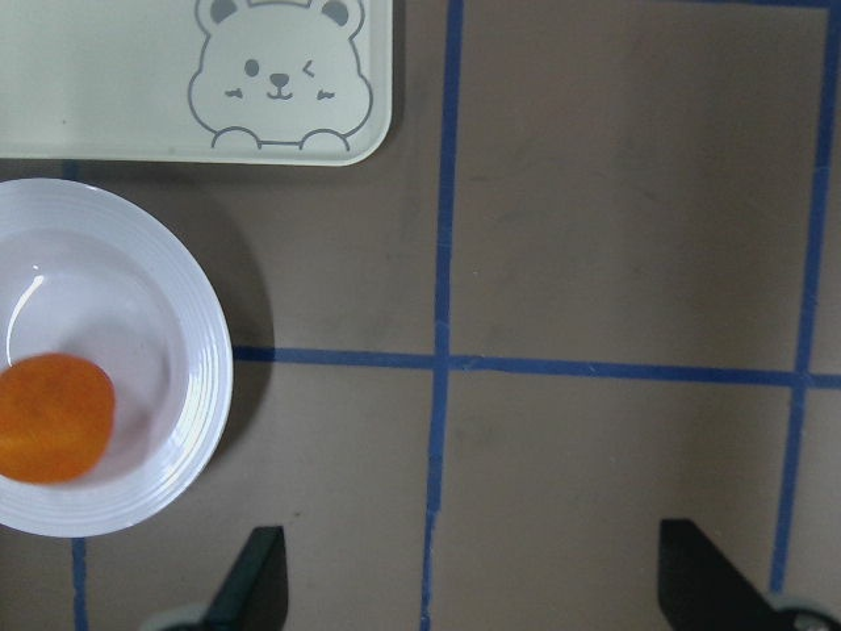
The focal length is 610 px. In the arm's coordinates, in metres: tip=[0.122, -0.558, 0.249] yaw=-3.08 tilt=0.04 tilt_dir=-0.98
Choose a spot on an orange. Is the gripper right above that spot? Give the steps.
Orange: at (57, 397)
Spot straight below the gripper: (451, 382)
Gap right in the picture ≈ -0.234 m
Gap up in the picture ≈ 0.001 m
Picture right, in the arm's axes = (cos(yaw), sin(yaw)) = (cos(-3.08), sin(-3.08)) = (-0.998, -0.062)
Picture up, in the arm's axes = (-sin(yaw), cos(yaw)) = (0.062, -0.998)
Move = gap right × picture right + gap up × picture up = -0.234 × (-0.998, -0.062) + 0.001 × (0.062, -0.998) = (0.234, 0.014) m
Target = tip + move = (0.122, -0.558) + (0.234, 0.014) = (0.356, -0.544) m
Length of the move = √(0.234² + 0.014²) = 0.234 m
Lined up (within 0.02 m)? 0.234 ≥ 0.02, so no
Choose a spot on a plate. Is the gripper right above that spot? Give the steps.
Plate: at (100, 285)
Spot straight below the gripper: (451, 382)
Gap right in the picture ≈ -0.227 m
Gap up in the picture ≈ 0.067 m
Picture right, in the arm's axes = (cos(yaw), sin(yaw)) = (cos(-3.08), sin(-3.08)) = (-0.998, -0.062)
Picture up, in the arm's axes = (-sin(yaw), cos(yaw)) = (0.062, -0.998)
Move = gap right × picture right + gap up × picture up = -0.227 × (-0.998, -0.062) + 0.067 × (0.062, -0.998) = (0.231, -0.053) m
Target = tip + move = (0.122, -0.558) + (0.231, -0.053) = (0.353, -0.611) m
Length of the move = √(0.231² + (-0.053)²) = 0.237 m
Lined up (within 0.02 m)? 0.237 ≥ 0.02, so no
